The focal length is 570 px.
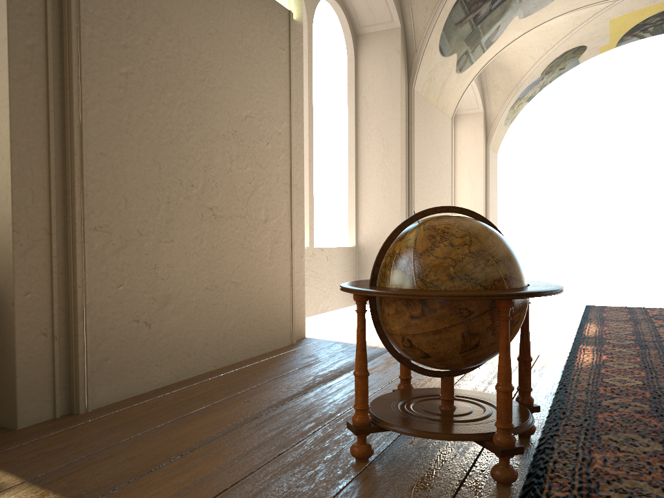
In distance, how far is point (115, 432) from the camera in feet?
12.3

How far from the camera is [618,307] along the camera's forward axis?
10297 millimetres

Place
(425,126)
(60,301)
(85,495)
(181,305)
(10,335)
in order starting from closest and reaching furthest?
(85,495) → (10,335) → (60,301) → (181,305) → (425,126)

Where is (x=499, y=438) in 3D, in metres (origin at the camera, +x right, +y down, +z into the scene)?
(0.84, 0.89, 2.88)

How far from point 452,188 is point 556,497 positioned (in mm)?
11754

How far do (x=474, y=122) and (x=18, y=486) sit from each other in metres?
17.1

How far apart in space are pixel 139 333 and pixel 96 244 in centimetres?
84

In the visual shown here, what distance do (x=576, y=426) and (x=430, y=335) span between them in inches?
56.6

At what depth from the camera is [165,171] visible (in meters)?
4.94

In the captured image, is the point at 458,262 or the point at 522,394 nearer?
the point at 458,262

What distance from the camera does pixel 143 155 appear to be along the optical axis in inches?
185

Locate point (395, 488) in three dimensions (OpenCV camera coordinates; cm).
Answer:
(32, 114, 287)

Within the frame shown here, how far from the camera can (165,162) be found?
494 centimetres

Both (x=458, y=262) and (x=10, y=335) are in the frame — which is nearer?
(x=458, y=262)

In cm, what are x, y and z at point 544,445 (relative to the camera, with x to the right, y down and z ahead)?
(126, 109, 341)

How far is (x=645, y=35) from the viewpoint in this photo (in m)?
17.4

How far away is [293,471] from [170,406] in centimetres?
159

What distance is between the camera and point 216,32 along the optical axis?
219 inches

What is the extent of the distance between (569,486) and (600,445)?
0.71m

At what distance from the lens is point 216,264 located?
559 centimetres

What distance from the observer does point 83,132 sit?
4.15 metres

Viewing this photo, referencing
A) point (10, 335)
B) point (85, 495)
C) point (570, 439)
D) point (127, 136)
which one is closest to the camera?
point (85, 495)

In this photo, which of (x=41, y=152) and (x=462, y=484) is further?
(x=41, y=152)
